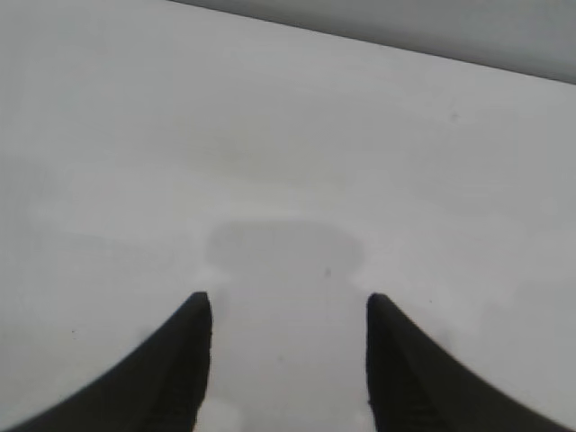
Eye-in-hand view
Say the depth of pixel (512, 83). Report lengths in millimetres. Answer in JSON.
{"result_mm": 246}
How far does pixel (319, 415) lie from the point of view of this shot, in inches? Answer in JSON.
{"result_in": 8.6}
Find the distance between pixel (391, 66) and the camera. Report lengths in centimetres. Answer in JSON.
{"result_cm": 24.7}
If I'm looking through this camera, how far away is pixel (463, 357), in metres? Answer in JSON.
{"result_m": 0.221}
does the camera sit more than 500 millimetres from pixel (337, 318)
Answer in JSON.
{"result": false}
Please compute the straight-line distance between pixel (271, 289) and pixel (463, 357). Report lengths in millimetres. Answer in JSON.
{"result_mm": 97}
